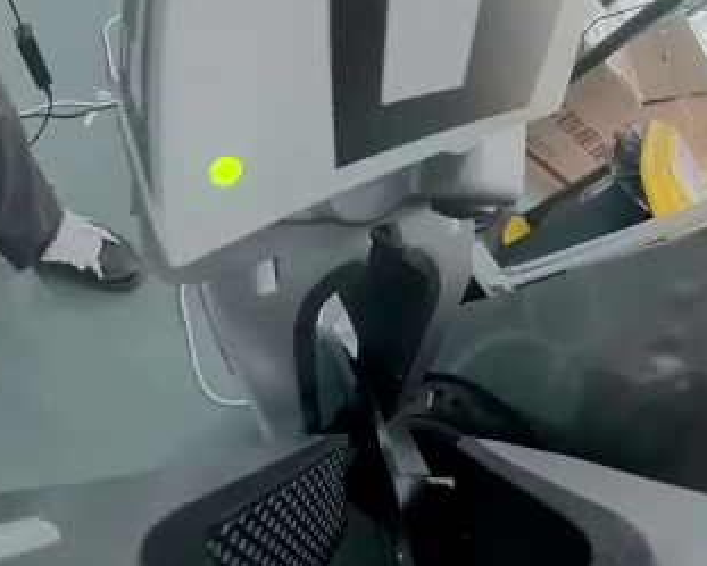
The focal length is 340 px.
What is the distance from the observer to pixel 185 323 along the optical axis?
0.65m

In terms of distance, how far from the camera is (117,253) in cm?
63.0

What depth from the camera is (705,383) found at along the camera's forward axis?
0.09m

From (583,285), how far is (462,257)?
3.89 inches

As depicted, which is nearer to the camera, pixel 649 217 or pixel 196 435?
pixel 649 217

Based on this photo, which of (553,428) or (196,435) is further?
(196,435)

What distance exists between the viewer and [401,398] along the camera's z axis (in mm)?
148

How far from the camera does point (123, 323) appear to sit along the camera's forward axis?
24.08 inches

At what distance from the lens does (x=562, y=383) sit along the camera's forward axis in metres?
0.16

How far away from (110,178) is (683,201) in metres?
1.23

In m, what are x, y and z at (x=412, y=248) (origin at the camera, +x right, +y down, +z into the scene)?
(0.021, -0.012, 0.121)

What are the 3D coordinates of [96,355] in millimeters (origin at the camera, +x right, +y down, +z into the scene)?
(-486, 136, 580)

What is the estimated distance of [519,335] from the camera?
0.668ft

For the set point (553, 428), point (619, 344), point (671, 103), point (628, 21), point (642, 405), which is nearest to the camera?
point (642, 405)

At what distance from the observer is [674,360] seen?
0.343ft

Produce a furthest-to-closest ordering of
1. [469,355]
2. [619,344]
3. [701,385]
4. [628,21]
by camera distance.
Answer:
[628,21]
[469,355]
[619,344]
[701,385]

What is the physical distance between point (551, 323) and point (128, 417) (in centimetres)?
69.9

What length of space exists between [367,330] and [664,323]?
0.14 m

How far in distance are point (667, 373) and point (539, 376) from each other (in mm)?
76

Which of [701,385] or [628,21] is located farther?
[628,21]

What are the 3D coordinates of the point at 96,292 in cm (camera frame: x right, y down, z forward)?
(-50.5, 1.9, 61.0)

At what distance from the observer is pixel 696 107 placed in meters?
0.58

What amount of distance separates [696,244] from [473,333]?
0.16 metres
